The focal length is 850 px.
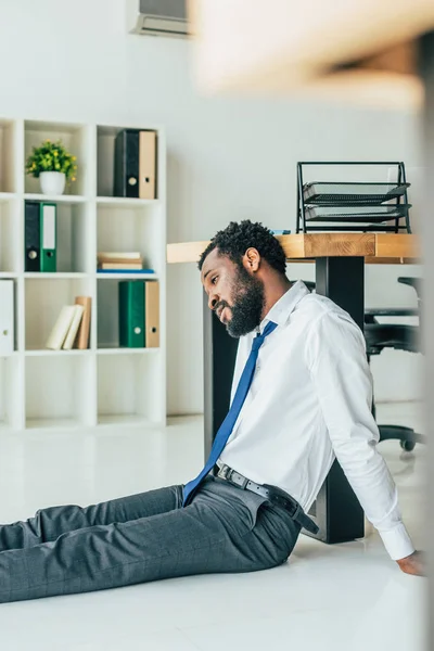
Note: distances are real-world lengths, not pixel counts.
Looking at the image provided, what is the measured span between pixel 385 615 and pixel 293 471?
0.39m

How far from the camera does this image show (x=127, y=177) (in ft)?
15.4

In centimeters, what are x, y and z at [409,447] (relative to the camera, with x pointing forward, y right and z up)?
(378, 85, -54)

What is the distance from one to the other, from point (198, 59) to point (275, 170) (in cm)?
514

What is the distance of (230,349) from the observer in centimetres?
280

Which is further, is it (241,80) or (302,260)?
(302,260)

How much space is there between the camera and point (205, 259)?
2.27 meters

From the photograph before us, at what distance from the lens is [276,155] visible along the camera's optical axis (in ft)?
17.6

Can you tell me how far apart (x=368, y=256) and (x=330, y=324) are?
40cm

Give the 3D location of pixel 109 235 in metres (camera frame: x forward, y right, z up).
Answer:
(5.01, -0.64, 0.53)

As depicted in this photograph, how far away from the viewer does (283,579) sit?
204cm

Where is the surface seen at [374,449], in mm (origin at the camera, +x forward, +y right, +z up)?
(1938, 359, -283)

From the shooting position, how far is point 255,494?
78.9 inches

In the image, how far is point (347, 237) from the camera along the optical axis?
2.26m

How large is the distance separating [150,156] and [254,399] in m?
2.90

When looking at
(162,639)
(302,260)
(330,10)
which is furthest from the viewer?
(302,260)

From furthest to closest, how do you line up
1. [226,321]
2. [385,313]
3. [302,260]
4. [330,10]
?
[385,313] → [302,260] → [226,321] → [330,10]

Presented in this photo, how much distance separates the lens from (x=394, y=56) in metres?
0.29

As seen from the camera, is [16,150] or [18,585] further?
[16,150]

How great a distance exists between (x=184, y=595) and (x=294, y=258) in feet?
3.45

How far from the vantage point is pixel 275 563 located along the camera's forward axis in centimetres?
210

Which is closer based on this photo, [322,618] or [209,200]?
[322,618]

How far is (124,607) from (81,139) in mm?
3415
